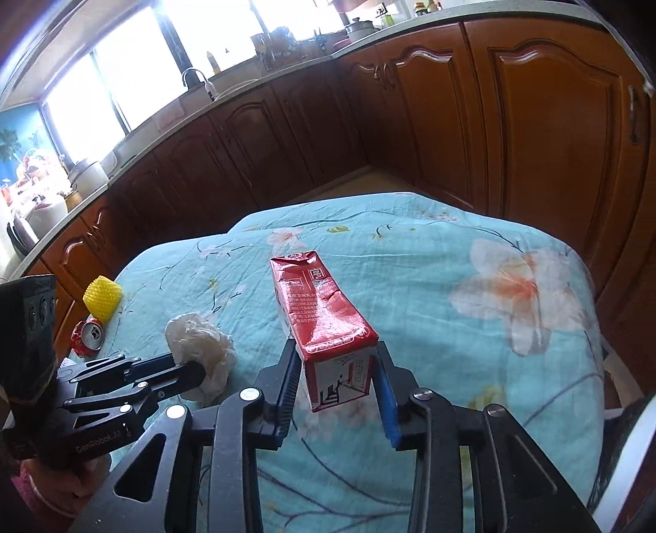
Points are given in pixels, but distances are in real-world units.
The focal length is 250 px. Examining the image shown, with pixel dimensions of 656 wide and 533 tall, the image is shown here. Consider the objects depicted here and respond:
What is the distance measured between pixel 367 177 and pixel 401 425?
1.47 m

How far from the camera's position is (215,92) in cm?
114.5

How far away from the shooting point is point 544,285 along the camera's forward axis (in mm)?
131

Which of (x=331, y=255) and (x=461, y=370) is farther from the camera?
(x=331, y=255)

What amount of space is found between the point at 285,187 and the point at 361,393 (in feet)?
4.57

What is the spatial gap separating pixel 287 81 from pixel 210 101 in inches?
24.96

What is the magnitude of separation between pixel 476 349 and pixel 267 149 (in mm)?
1364

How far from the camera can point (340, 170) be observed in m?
1.39

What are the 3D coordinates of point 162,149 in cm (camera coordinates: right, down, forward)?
(-89.5, -69.6, 97.0)

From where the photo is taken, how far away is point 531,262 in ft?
0.48

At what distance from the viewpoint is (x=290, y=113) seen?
43.25 inches

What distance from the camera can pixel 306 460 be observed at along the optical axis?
0.12 metres

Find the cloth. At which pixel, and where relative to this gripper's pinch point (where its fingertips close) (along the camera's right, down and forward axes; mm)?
[472, 328], offset (86, -7, 9)

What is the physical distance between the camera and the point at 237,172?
3.956 ft

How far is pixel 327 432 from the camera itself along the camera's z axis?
0.13 meters

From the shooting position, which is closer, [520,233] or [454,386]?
[454,386]

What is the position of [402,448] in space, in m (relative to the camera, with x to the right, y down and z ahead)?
(0.022, 0.053, 0.065)

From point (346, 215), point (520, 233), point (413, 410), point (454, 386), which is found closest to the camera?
point (413, 410)
